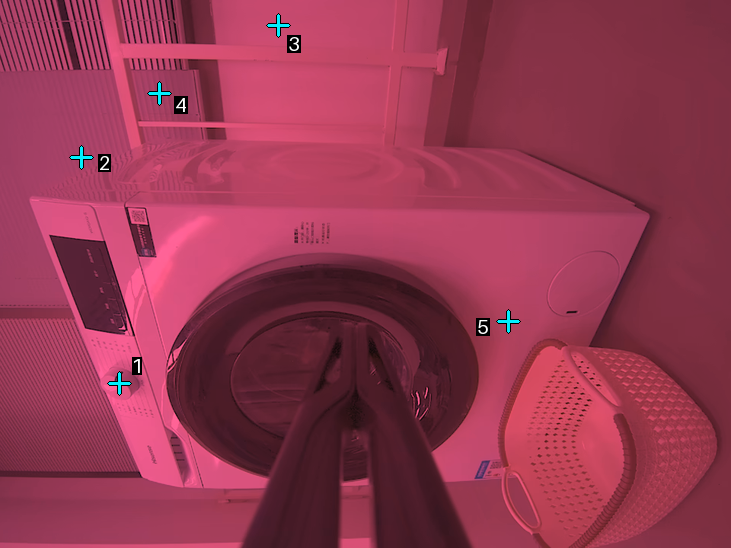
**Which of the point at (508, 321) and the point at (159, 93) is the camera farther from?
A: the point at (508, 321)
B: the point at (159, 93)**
B

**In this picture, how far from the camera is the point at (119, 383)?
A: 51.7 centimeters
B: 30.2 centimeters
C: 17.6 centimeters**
A

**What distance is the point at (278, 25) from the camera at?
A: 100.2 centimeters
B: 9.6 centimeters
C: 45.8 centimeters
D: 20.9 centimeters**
A

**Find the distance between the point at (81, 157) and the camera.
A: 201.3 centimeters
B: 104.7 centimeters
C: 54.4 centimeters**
B

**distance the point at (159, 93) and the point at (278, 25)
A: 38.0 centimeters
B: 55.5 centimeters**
A

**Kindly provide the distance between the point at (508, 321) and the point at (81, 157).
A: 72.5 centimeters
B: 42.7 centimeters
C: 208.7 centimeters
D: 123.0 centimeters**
D

